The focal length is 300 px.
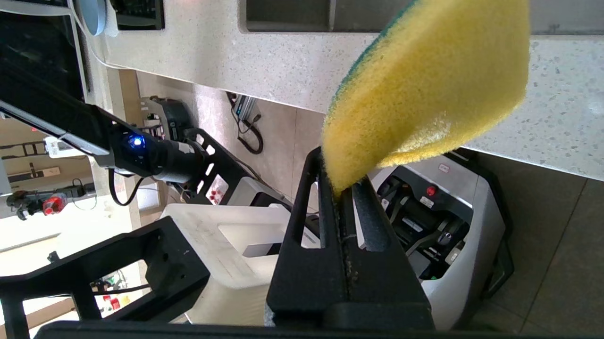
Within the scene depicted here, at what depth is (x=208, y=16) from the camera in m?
0.545

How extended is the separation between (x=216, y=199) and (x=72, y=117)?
28.0cm

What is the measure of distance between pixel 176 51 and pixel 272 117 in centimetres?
115.8

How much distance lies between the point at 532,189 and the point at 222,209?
101.9 centimetres

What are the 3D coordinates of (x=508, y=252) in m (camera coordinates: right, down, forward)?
(0.584, 0.238, 0.857)

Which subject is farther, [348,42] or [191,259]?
[348,42]

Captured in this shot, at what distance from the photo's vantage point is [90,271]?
282mm

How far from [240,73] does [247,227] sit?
0.858 feet

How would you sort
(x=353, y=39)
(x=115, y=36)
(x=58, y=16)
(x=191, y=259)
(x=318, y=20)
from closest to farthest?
(x=191, y=259)
(x=353, y=39)
(x=318, y=20)
(x=115, y=36)
(x=58, y=16)

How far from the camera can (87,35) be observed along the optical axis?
1.102m

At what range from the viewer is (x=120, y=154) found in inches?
20.11

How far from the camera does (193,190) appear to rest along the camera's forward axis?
66.9cm

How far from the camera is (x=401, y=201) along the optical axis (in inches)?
41.99

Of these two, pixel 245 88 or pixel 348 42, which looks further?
pixel 245 88

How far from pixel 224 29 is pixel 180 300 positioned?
0.436m

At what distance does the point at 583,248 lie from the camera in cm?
90.6

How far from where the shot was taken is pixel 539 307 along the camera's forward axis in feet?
3.283

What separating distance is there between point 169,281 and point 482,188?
32.92 inches

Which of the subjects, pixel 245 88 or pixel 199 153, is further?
pixel 199 153

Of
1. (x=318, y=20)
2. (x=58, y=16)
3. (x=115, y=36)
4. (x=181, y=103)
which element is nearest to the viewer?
(x=318, y=20)

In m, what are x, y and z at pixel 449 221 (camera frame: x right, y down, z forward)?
(0.480, 0.170, 0.991)

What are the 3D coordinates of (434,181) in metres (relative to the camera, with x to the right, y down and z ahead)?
(0.402, 0.037, 0.931)

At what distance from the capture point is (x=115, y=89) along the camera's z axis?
1.114 meters
